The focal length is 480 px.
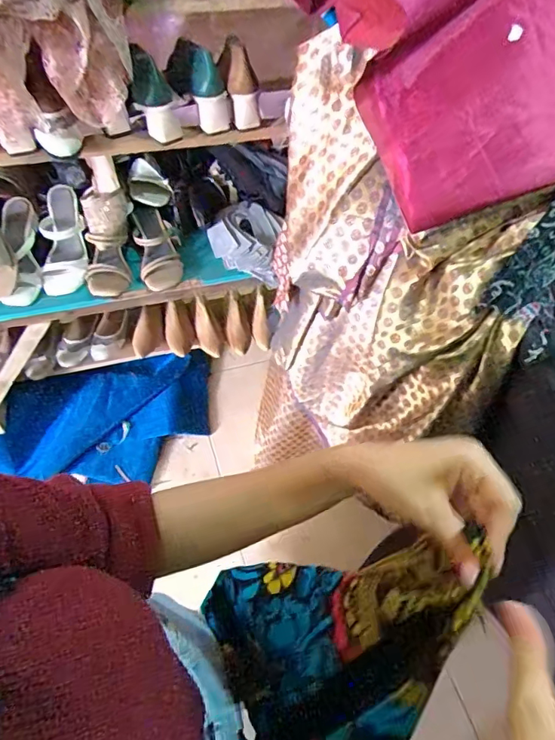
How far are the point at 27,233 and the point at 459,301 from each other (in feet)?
2.779

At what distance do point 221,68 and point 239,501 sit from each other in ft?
2.629

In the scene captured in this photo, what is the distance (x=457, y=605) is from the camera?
28.5cm

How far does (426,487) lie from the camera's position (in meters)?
0.314

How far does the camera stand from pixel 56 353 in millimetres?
1251

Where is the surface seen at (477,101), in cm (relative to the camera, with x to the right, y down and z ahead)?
(25.1, -33.7, 60.7)

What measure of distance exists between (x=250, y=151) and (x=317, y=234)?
0.411 m

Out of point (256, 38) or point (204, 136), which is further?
point (256, 38)

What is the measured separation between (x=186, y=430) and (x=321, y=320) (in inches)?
29.07

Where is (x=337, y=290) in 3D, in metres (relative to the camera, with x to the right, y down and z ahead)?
(0.092, -0.122, 0.741)

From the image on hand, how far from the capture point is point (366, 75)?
658 mm

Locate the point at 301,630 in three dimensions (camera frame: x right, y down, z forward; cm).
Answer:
(2.0, 22.3, 41.4)

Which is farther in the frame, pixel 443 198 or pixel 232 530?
pixel 443 198

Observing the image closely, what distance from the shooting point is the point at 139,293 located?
38.94 inches

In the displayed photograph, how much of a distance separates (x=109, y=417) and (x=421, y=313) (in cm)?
99.8

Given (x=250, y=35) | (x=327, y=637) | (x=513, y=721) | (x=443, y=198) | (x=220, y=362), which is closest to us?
(x=513, y=721)

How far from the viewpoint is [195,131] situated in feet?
2.908

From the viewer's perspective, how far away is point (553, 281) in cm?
63.2

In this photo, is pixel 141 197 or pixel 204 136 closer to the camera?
pixel 204 136

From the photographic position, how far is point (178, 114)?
84.7 centimetres

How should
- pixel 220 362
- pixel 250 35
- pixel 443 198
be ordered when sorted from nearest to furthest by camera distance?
pixel 443 198 < pixel 250 35 < pixel 220 362

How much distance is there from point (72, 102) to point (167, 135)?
174mm

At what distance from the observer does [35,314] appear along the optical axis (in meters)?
0.948
